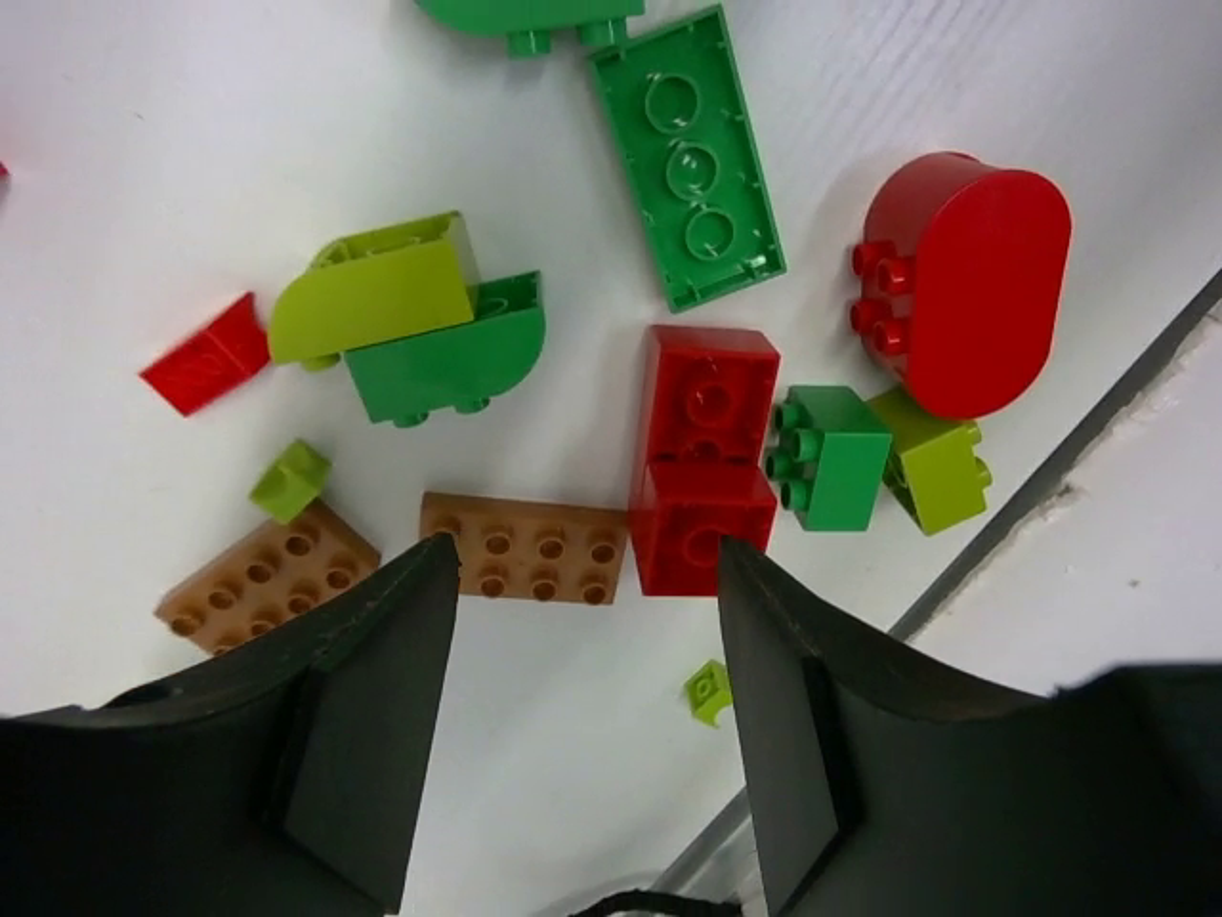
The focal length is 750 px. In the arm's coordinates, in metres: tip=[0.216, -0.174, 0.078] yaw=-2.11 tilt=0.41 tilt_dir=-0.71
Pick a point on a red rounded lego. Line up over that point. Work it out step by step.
Red rounded lego: pixel (961, 256)
Going straight down, the gripper lands at: (574, 403)
Gap right in the picture ≈ 0.092 m
Gap up in the picture ≈ 0.046 m
Picture right, in the arm's axes = (cos(yaw), sin(yaw)) = (cos(-2.11), sin(-2.11)) = (-0.513, -0.858)
Picture up, in the arm's axes = (-sin(yaw), cos(yaw)) = (0.858, -0.513)
Move = gap right * picture right + gap up * picture up = 0.092 * (-0.513, -0.858) + 0.046 * (0.858, -0.513) = (-0.008, -0.103) m
Target = tip + move = (0.216, -0.174) + (-0.008, -0.103) = (0.208, -0.277) m
Length of the move = sqrt((-0.008)^2 + (-0.103)^2) = 0.103 m
Lined up to begin with (within 0.02 m)? 0.103 >= 0.02, so no
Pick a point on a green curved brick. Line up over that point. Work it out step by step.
Green curved brick: pixel (455, 367)
Going straight down, the gripper lands at: (574, 403)
Gap right in the picture ≈ -0.028 m
Gap up in the picture ≈ 0.024 m
Picture right, in the arm's axes = (cos(yaw), sin(yaw)) = (cos(-2.11), sin(-2.11)) = (-0.513, -0.858)
Picture up, in the arm's axes = (-sin(yaw), cos(yaw)) = (0.858, -0.513)
Move = gap right * picture right + gap up * picture up = -0.028 * (-0.513, -0.858) + 0.024 * (0.858, -0.513) = (0.035, 0.012) m
Target = tip + move = (0.216, -0.174) + (0.035, 0.012) = (0.251, -0.162) m
Length of the move = sqrt(0.035^2 + 0.012^2) = 0.037 m
Lined up to begin with (within 0.02 m)? 0.037 >= 0.02, so no
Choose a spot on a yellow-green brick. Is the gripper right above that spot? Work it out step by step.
Yellow-green brick: pixel (936, 476)
Going straight down, the gripper lands at: (574, 403)
Gap right in the picture ≈ 0.098 m
Gap up in the picture ≈ -0.015 m
Picture right, in the arm's axes = (cos(yaw), sin(yaw)) = (cos(-2.11), sin(-2.11)) = (-0.513, -0.858)
Picture up, in the arm's axes = (-sin(yaw), cos(yaw)) = (0.858, -0.513)
Move = gap right * picture right + gap up * picture up = 0.098 * (-0.513, -0.858) + (-0.015) * (0.858, -0.513) = (-0.063, -0.076) m
Target = tip + move = (0.216, -0.174) + (-0.063, -0.076) = (0.153, -0.250) m
Length of the move = sqrt((-0.063)^2 + (-0.076)^2) = 0.099 m
Lined up (within 0.02 m)? 0.099 >= 0.02, so no
